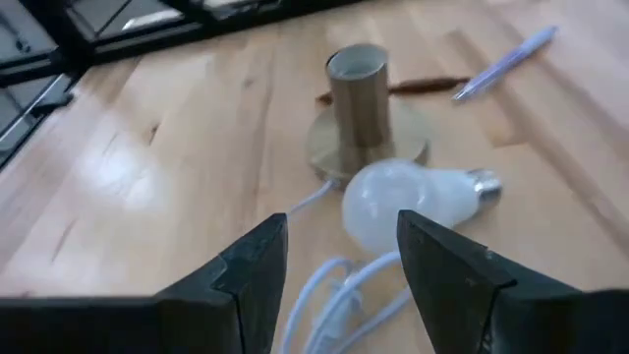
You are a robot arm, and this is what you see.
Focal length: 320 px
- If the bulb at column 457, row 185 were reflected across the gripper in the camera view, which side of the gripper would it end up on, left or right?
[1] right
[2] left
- 2
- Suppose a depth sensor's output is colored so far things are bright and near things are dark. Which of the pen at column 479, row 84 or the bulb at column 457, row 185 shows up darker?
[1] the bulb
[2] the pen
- 1
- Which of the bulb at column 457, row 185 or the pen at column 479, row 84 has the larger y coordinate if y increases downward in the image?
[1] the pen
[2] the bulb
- 2
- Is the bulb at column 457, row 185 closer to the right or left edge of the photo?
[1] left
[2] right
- 2
